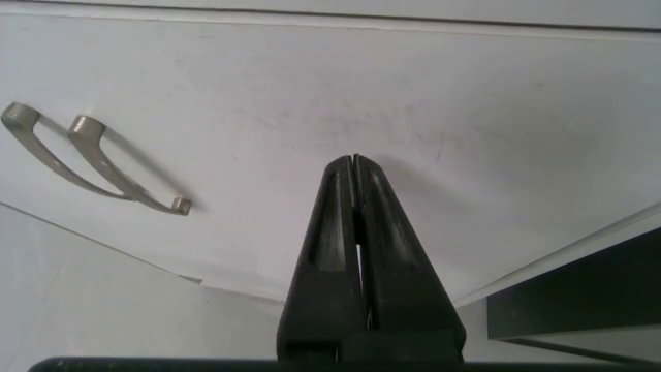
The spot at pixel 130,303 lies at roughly 101.5 centimetres from the camera.
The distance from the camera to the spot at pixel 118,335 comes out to 97.6 centimetres.
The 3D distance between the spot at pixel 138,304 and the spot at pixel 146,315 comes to 4.5 centimetres.
